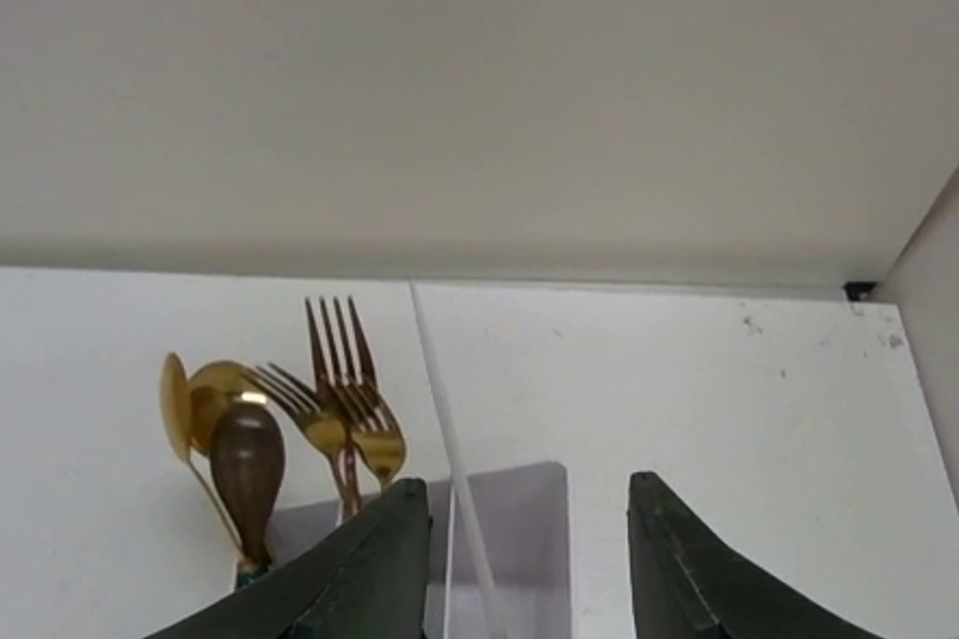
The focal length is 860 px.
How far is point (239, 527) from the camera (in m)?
0.381
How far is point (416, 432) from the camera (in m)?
0.505
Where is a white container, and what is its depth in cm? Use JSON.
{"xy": [522, 501], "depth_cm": 37.9}
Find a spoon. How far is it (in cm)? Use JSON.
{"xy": [247, 442], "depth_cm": 37.6}
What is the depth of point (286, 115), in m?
0.464
